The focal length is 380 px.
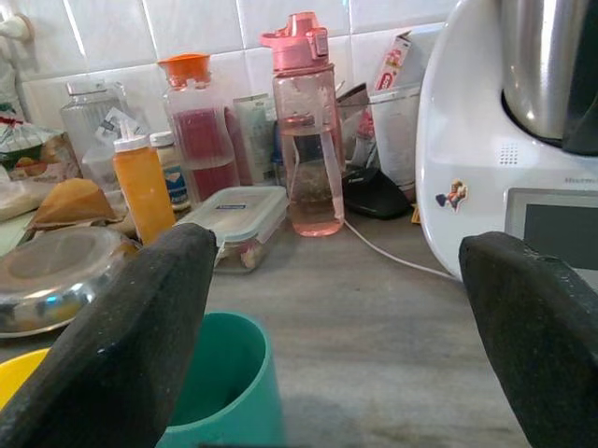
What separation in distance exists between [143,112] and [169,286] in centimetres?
79.0

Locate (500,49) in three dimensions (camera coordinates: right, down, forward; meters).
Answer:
(0.207, -0.171, 0.384)

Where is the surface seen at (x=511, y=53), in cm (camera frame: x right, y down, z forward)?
(20.6, -15.7, 36.2)

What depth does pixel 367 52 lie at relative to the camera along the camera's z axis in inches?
22.85

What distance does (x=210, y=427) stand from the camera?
158mm

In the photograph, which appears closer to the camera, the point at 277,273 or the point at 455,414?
the point at 455,414

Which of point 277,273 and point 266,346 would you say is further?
point 277,273

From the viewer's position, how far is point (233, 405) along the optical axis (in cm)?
16.3

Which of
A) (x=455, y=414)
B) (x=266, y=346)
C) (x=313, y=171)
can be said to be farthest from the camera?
(x=313, y=171)

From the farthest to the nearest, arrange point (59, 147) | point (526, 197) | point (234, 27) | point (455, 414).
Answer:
point (59, 147) → point (234, 27) → point (526, 197) → point (455, 414)

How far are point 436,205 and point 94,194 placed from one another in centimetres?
47.4

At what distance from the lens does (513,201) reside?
334 millimetres

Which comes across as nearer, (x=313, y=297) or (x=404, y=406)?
(x=404, y=406)

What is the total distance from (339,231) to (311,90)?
0.612 ft

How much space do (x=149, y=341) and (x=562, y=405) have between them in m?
0.070

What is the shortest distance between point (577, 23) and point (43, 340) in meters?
0.547

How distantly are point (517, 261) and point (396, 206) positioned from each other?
0.456m

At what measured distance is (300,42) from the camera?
0.422 metres

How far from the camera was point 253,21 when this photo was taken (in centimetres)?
62.3

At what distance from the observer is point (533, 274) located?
7.2 cm

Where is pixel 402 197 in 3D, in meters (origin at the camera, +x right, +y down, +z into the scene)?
(0.147, -0.028, 0.532)

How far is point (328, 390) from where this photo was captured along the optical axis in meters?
0.275

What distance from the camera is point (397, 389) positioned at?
26.8cm
